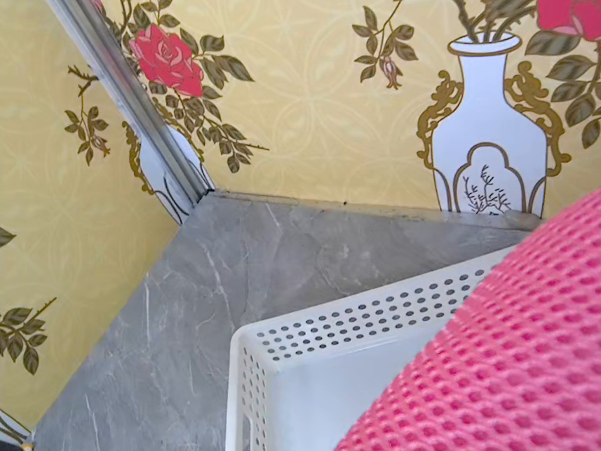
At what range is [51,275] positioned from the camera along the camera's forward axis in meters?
0.711

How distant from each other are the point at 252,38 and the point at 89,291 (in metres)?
0.460

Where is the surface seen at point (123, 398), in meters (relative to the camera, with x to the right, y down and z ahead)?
(-0.252, 0.229, 0.623)

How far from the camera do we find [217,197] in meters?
0.887

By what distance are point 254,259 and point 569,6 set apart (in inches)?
17.94

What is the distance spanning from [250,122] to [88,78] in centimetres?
27.3

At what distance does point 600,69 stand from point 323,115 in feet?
0.983

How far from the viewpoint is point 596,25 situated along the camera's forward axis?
46.4 cm

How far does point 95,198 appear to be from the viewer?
77.7 centimetres

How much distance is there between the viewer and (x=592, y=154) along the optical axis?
538 mm

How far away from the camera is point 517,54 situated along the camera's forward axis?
50.9cm

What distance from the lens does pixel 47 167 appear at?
70.3 centimetres

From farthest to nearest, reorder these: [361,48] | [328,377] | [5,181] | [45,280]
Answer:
[45,280], [5,181], [361,48], [328,377]

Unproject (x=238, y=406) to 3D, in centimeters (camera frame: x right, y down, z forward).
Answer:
(-6.5, 17.6, 46.9)

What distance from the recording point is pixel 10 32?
0.652 m

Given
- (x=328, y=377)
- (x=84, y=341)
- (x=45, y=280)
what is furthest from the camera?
(x=84, y=341)

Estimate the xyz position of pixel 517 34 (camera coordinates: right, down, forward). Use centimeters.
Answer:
(19.6, -16.0, 49.7)

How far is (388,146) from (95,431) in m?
0.533

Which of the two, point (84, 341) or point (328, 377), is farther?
point (84, 341)

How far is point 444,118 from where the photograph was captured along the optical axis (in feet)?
1.937

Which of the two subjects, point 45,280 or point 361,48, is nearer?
point 361,48

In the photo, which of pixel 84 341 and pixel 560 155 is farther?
pixel 84 341

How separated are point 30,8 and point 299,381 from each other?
2.013ft
